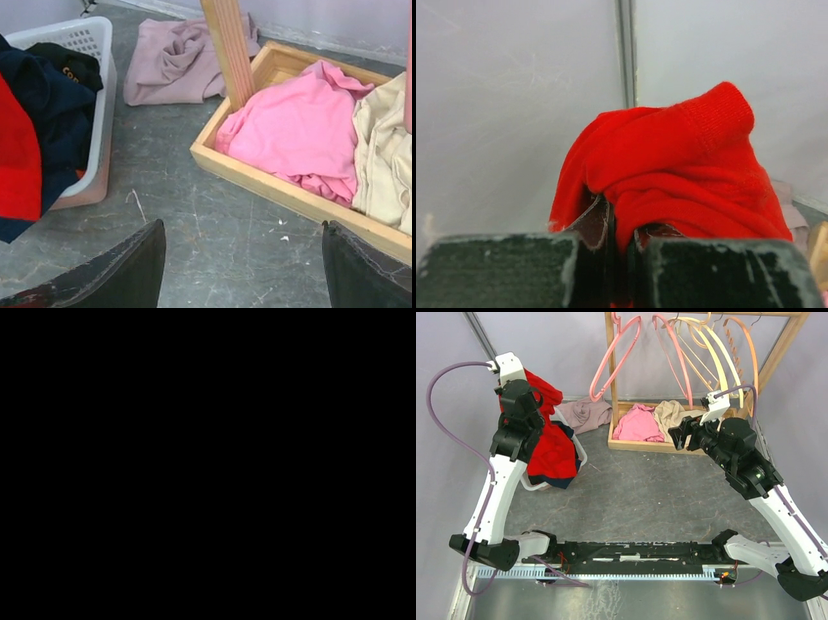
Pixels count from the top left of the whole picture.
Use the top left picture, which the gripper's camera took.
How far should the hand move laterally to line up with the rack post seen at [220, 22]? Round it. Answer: 3 centimeters to the left
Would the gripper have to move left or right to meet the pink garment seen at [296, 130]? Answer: Right
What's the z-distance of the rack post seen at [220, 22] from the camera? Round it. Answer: 44 centimeters
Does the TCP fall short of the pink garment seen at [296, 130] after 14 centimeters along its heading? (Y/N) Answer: Y
